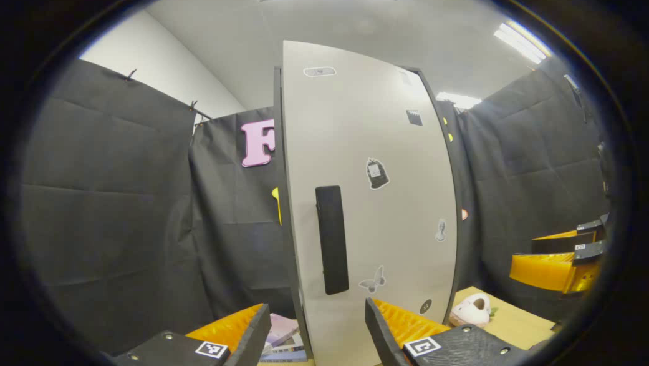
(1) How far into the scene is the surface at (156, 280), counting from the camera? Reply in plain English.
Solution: Measured from the camera, the surface at (156, 280) is 56.9 centimetres away.
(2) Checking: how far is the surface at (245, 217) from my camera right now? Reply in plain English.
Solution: In camera coordinates, the surface at (245, 217) has a depth of 102.3 centimetres.
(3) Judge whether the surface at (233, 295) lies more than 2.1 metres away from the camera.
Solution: No.
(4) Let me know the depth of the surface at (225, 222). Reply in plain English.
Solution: Seen from the camera, the surface at (225, 222) lies at a depth of 99.8 centimetres.
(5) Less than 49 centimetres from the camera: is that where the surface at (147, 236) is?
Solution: No.
